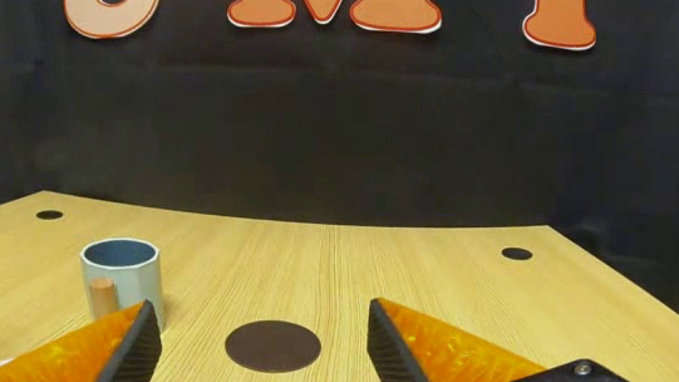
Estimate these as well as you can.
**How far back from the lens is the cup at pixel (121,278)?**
13.3 inches

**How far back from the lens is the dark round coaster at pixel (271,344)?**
15.9 inches

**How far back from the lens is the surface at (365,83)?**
25.6 inches

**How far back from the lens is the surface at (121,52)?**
25.6 inches

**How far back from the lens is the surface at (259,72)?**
25.6 inches

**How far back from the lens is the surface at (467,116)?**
26.1 inches

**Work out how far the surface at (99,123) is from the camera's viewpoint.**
28.0 inches

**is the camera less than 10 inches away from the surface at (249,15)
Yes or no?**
no

